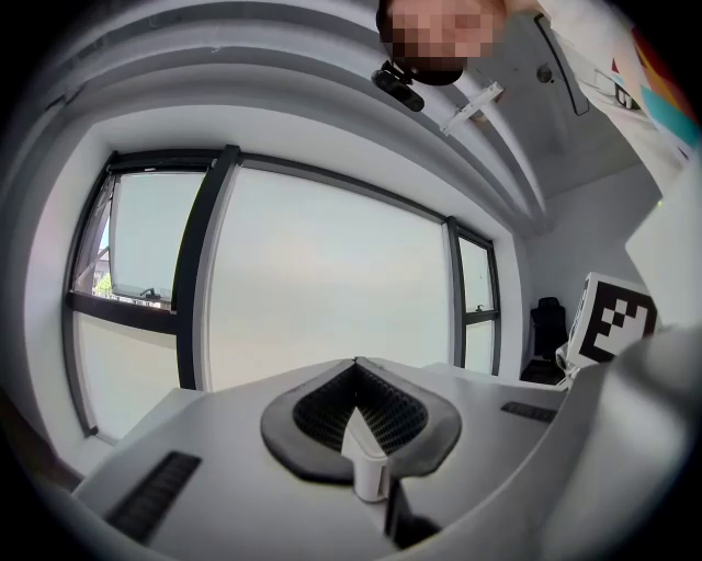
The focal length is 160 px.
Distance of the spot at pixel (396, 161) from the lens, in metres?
About 0.775 m.
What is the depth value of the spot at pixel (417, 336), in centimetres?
About 103.2 cm.
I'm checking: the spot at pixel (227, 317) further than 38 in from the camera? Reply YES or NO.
NO.
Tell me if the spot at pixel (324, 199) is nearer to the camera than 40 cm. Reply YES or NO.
NO.
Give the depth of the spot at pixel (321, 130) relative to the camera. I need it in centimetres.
About 60.0 cm.
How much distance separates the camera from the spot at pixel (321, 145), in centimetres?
About 68.6 cm.
